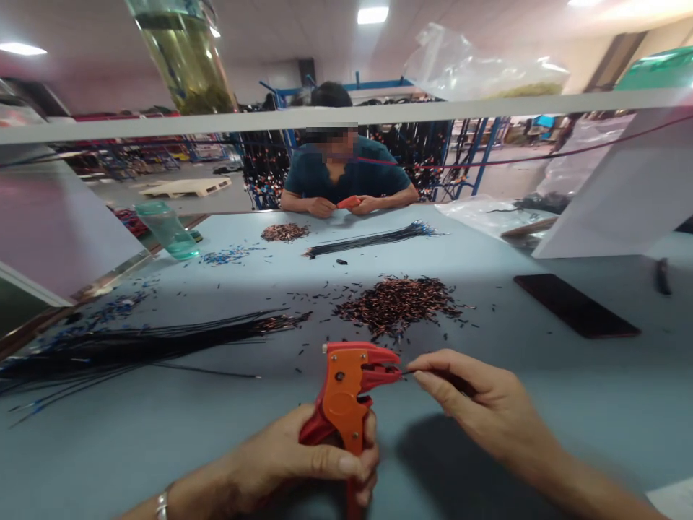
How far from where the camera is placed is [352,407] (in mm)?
192

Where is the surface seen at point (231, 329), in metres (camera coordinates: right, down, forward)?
(-0.183, 0.146, 0.356)

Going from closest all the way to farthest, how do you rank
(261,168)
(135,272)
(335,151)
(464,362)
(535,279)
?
(464,362) < (535,279) < (135,272) < (335,151) < (261,168)

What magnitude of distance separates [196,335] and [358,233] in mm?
501

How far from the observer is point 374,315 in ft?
1.253

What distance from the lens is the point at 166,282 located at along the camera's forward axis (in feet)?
1.632

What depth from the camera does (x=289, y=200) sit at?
2.724 feet

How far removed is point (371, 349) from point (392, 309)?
19.2 cm

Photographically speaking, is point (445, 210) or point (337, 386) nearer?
point (337, 386)

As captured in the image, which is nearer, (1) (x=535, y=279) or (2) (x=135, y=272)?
(1) (x=535, y=279)

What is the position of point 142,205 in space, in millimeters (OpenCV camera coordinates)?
(-448, -160, 494)

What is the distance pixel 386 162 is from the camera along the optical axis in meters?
0.832

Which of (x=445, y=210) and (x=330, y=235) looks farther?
(x=445, y=210)

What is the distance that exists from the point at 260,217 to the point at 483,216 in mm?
763

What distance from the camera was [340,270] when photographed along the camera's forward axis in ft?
1.680

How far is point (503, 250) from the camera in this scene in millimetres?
556

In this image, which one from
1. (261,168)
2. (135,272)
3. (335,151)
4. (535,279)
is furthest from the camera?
(261,168)

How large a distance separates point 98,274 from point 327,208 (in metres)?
0.582

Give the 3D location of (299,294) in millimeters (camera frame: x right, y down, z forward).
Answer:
(-93, 88, 444)

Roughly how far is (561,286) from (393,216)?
506 mm

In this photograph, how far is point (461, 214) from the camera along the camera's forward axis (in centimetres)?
76.7

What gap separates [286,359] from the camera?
315 mm

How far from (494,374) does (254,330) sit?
317 mm
